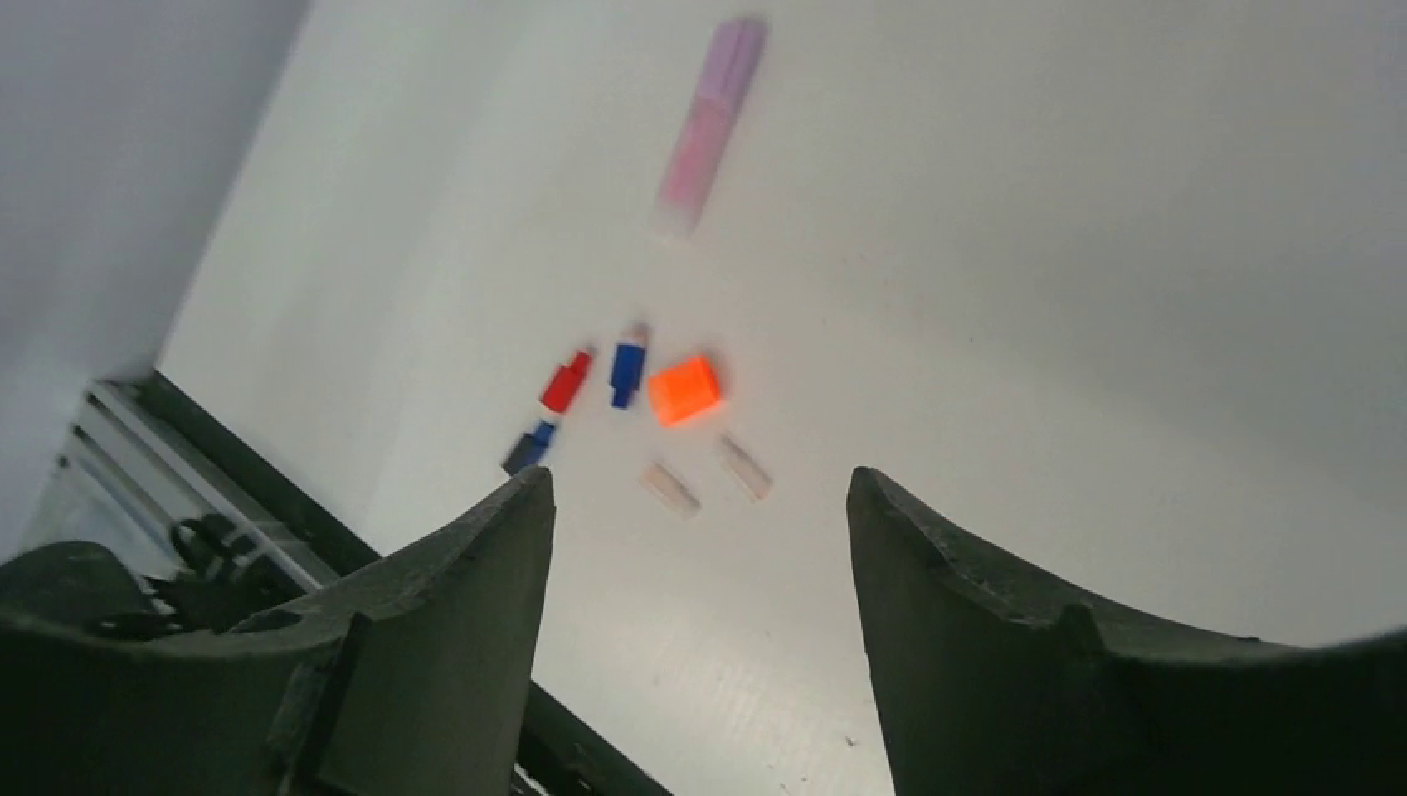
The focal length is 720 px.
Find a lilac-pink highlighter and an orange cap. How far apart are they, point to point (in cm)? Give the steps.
Lilac-pink highlighter: pixel (735, 50), depth ≈ 36.5 cm
Orange cap: pixel (681, 388), depth ≈ 35.1 cm
Offset in the image plane ≈ 17.6 cm
Depth offset = 36.5 - 35.1 = 1.4 cm
Straight-line distance = √(offset in the image plane² + depth offset²) = √(17.6² + 1.4²) = 17.7 cm
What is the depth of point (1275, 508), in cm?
25.2
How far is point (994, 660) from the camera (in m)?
0.08
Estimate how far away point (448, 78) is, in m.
0.47
